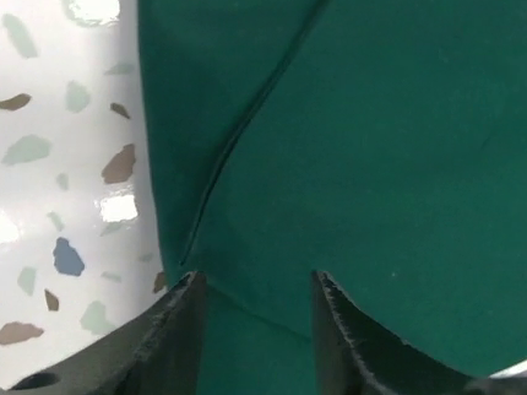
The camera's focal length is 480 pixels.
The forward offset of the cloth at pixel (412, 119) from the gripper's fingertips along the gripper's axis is 130mm.
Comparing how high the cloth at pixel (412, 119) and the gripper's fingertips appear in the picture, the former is higher.
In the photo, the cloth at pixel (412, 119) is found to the right of the gripper.
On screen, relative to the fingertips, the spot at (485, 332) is lower.
